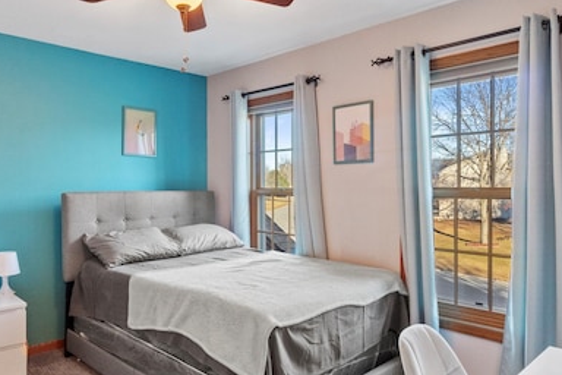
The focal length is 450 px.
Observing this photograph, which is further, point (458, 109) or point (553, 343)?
point (458, 109)

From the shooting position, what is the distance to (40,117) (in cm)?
339

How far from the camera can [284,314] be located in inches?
83.9

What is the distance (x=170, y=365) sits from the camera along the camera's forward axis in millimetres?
2401

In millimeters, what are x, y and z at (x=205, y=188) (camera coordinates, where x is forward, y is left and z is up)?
(4687, 807, -9)

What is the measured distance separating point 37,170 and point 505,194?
3300 mm

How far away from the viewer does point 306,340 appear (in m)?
2.18

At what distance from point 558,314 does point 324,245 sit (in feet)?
5.15

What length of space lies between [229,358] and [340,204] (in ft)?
5.78

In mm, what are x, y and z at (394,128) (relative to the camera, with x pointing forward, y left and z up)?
(3260, -765, 408)

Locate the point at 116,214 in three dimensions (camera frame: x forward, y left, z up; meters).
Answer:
(3.69, 1.40, -0.23)

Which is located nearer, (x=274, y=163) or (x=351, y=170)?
(x=351, y=170)

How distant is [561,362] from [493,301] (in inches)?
49.4

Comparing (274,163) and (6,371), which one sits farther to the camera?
(274,163)

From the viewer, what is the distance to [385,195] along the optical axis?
3.31 metres

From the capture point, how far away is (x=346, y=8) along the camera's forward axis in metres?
3.06

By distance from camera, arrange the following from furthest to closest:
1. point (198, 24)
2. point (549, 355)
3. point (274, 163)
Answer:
point (274, 163), point (198, 24), point (549, 355)

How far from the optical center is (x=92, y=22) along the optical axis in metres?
3.06

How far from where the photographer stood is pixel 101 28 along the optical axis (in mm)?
3184

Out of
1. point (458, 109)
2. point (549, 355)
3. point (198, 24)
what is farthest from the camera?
point (458, 109)

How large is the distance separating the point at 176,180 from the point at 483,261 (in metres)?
2.75

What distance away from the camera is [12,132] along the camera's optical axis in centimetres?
324

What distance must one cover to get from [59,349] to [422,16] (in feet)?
12.0
